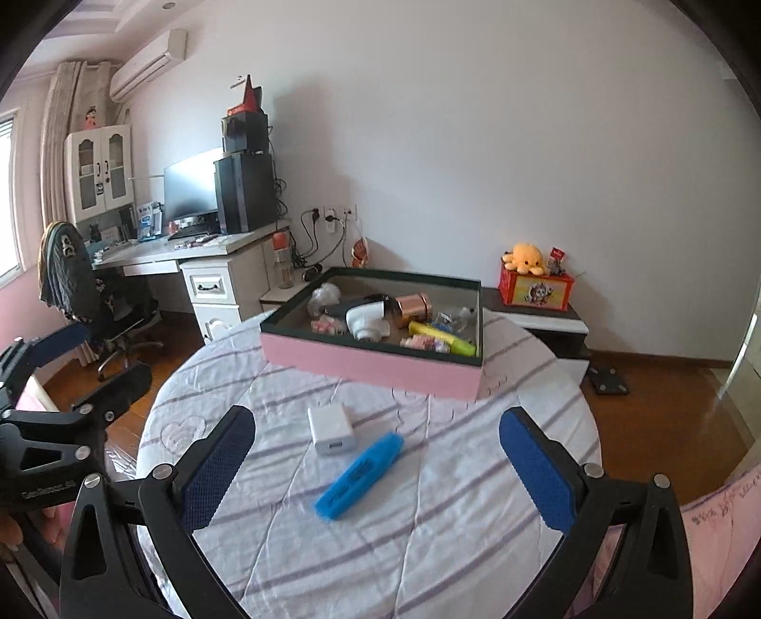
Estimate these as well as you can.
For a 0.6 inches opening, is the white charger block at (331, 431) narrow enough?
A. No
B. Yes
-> A
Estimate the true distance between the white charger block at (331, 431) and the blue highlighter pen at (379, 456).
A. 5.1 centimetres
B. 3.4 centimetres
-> A
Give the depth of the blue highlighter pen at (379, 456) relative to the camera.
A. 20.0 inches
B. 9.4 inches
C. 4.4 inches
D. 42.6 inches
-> B
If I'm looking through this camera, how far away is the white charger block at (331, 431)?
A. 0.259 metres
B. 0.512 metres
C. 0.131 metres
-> A
